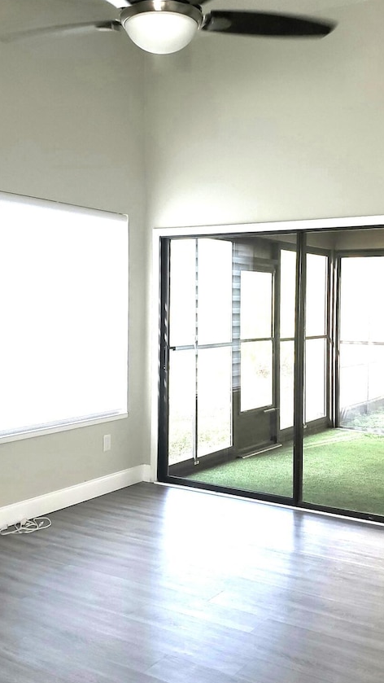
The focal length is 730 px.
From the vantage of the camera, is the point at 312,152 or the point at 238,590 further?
the point at 312,152

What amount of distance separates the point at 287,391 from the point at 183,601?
1910 millimetres

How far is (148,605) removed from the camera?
337cm

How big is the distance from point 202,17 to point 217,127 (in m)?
2.53

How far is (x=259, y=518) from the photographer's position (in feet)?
15.4

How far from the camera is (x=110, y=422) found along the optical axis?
17.4ft

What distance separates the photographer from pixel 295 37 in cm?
292

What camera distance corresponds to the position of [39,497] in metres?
4.71

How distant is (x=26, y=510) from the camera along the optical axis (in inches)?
181

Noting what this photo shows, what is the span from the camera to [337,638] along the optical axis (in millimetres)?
3069

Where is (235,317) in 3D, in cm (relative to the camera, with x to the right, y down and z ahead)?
(31, -17, 519)

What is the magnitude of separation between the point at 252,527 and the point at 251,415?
0.88 meters

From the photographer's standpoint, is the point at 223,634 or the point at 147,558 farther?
the point at 147,558

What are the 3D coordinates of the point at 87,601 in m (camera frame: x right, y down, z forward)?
(-0.49, 1.21, 3.41)

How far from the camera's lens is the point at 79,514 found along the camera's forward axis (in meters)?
4.77

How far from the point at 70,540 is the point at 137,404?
1.53 m

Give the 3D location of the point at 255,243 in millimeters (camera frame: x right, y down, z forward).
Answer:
(441, -674, 5051)

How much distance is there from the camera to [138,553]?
403 centimetres

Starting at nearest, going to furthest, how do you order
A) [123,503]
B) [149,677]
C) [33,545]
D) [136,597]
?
1. [149,677]
2. [136,597]
3. [33,545]
4. [123,503]

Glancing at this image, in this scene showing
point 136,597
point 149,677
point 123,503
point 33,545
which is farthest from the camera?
point 123,503

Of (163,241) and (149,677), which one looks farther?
(163,241)

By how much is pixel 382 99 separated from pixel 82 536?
3.19 m

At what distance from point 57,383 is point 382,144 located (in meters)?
2.57
